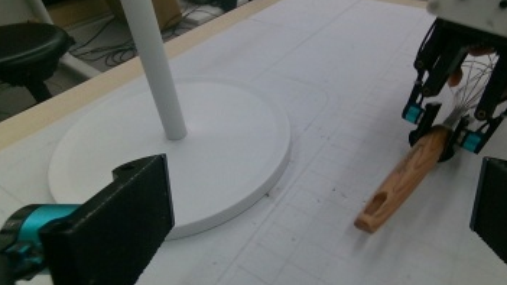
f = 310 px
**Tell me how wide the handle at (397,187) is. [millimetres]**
18

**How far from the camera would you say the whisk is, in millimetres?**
229

